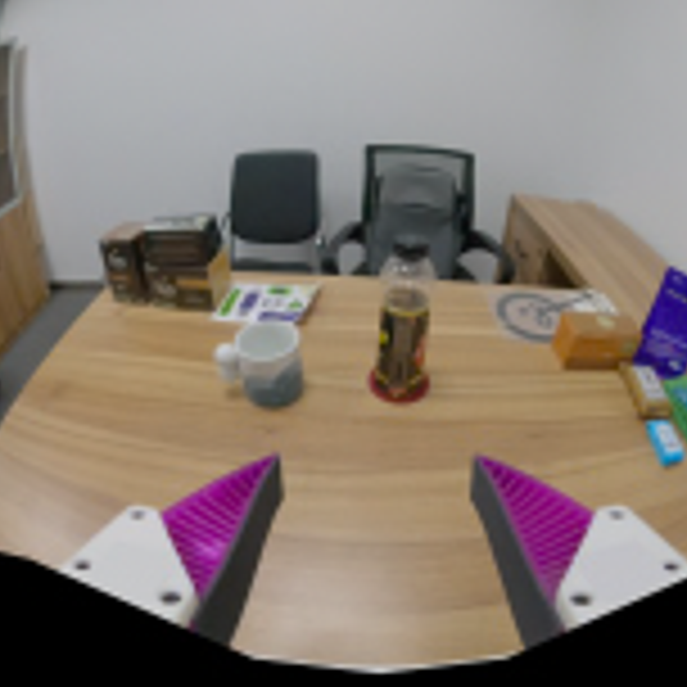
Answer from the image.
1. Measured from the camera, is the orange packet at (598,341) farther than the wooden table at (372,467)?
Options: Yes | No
Yes
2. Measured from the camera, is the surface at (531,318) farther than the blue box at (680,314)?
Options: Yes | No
Yes
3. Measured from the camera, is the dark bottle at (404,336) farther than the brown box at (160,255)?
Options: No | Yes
No
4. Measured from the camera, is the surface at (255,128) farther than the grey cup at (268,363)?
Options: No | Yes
Yes
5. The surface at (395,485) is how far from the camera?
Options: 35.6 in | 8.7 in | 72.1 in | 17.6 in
17.6 in
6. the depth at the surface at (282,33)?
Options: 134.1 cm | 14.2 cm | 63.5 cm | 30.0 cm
134.1 cm
